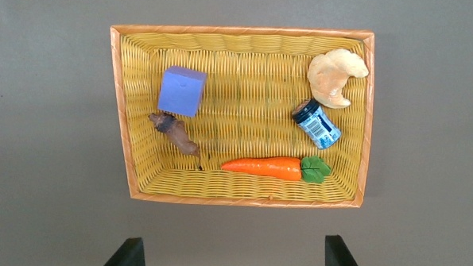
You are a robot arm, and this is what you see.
the basket at (255,66) side relative to gripper (left/right):
Right.
required vertical TCP shift to the basket at (255,66), wrist frame:
Up: 4.9 inches.
the basket at (255,66) distance along gripper axis:
14.6 inches.
